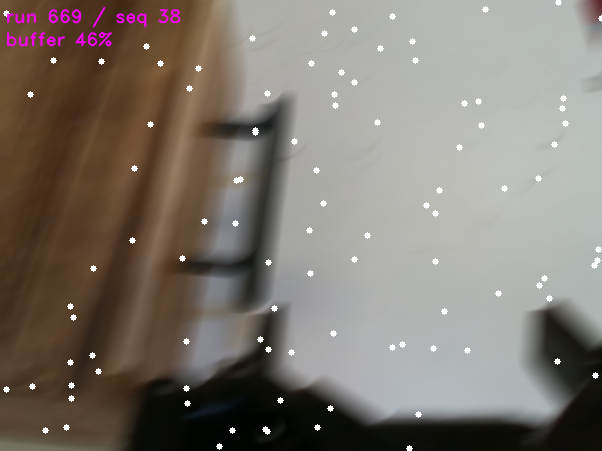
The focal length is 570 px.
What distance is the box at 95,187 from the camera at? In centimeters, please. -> 33.5 centimetres
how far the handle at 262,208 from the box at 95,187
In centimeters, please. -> 11.7 centimetres
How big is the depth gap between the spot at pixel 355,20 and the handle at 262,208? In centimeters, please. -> 20.9 centimetres
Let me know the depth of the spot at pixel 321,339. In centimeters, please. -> 42.6 centimetres
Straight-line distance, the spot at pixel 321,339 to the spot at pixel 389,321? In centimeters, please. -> 5.3 centimetres
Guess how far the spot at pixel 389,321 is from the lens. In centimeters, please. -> 43.2 centimetres
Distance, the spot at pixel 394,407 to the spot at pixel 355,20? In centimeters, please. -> 41.1 centimetres
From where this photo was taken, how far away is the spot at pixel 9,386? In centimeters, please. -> 27.5 centimetres
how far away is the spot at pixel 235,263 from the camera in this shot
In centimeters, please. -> 38.7 centimetres
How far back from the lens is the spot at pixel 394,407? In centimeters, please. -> 39.9 centimetres
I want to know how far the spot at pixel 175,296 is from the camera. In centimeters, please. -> 37.7 centimetres
